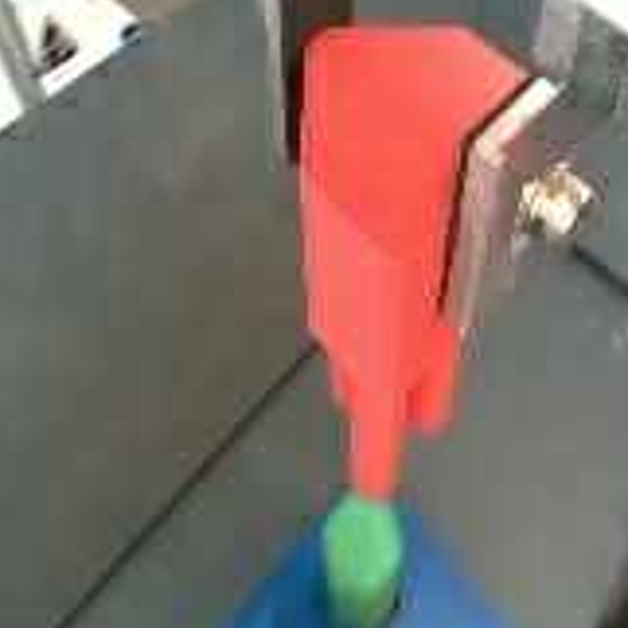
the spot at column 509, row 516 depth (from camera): 41.5 cm
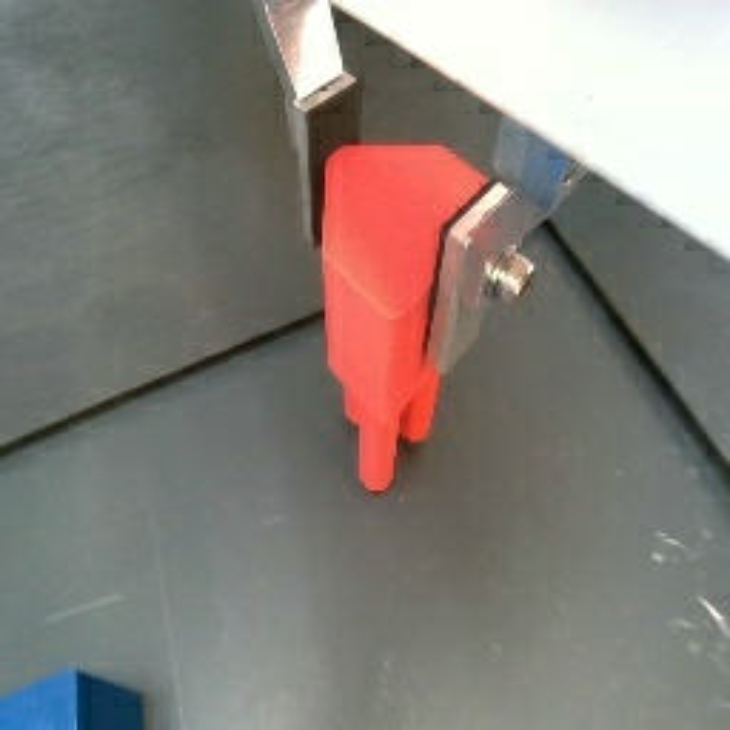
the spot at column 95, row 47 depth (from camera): 19.1 cm
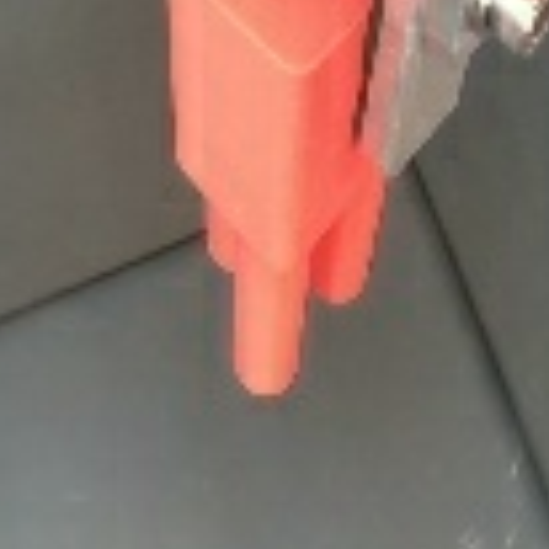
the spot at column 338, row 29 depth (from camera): 12.1 cm
